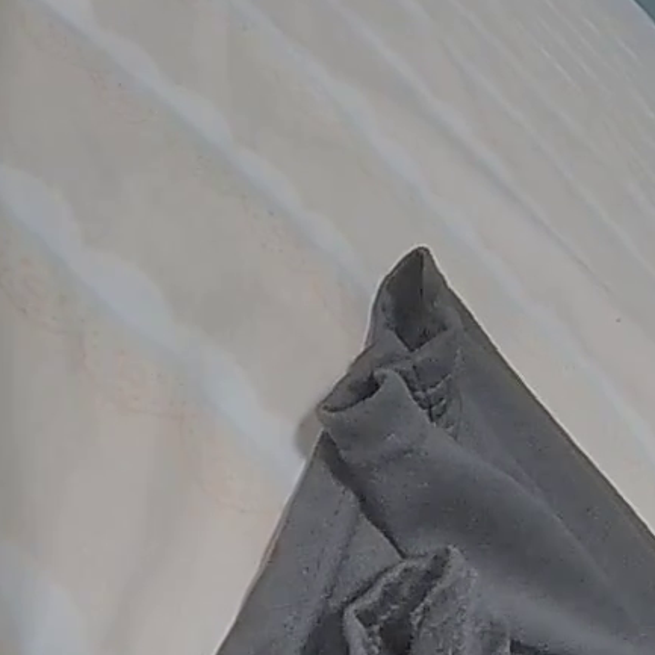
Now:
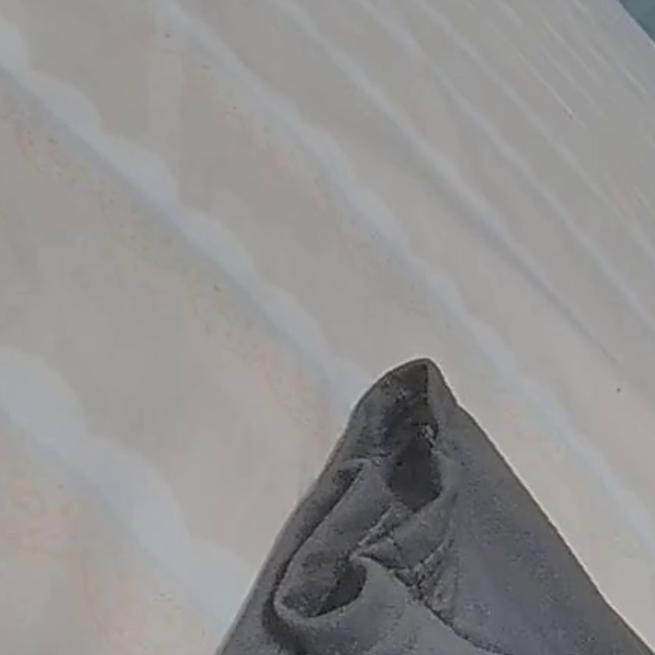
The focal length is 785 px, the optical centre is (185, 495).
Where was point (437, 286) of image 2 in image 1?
[454, 222]
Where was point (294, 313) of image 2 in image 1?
[333, 237]
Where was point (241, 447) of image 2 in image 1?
[298, 342]
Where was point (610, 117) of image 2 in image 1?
[604, 81]
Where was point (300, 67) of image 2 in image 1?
[323, 30]
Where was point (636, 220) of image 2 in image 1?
[630, 174]
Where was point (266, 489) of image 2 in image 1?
[321, 377]
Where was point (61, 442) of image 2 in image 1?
[153, 328]
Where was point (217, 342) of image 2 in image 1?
[272, 256]
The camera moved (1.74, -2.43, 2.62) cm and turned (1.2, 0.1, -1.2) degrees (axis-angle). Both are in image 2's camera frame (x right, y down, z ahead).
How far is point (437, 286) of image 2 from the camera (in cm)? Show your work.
In image 1: (454, 222)
Lens distortion: too large to triangulate
Depth ≈ 25.3 cm
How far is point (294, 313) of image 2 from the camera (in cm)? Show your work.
In image 1: (333, 237)
Lens distortion: too large to triangulate
Depth ≈ 20.6 cm
